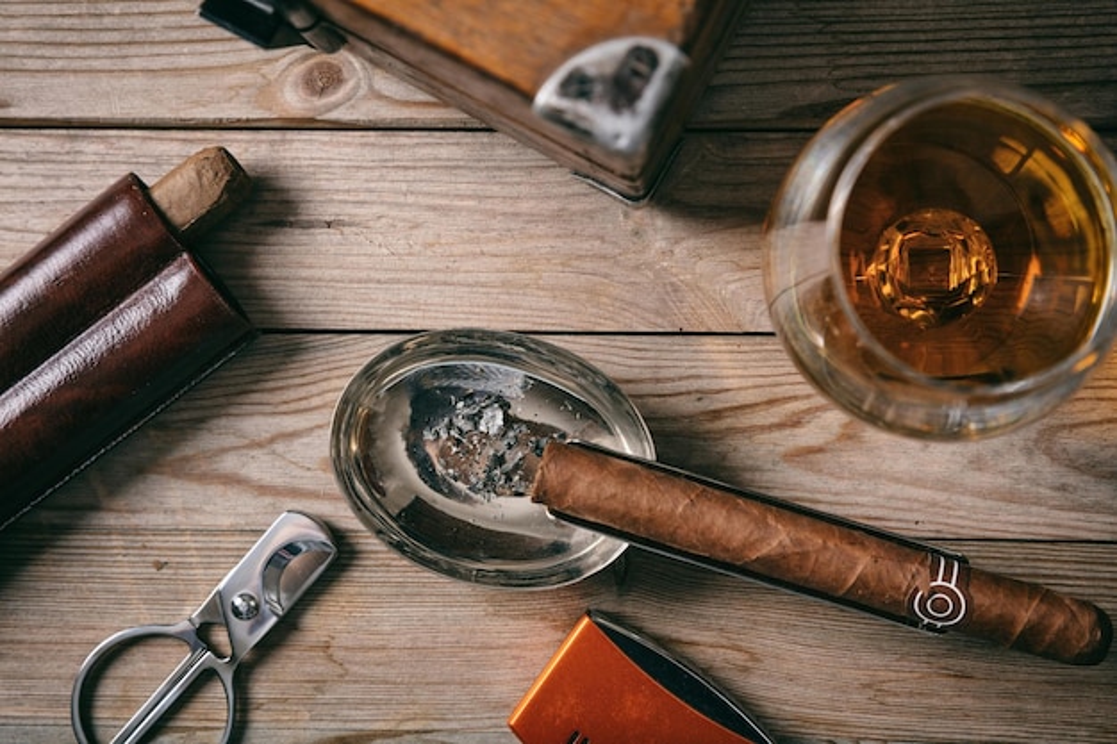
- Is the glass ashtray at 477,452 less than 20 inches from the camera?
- Yes
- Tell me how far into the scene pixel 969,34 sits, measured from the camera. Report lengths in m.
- 0.361 meters
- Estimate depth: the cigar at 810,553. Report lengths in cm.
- 34.3 centimeters
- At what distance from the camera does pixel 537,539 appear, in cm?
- 37.1 centimeters
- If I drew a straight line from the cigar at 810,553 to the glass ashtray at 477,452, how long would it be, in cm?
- 8.7 centimeters
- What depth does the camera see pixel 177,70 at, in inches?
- 14.5 inches
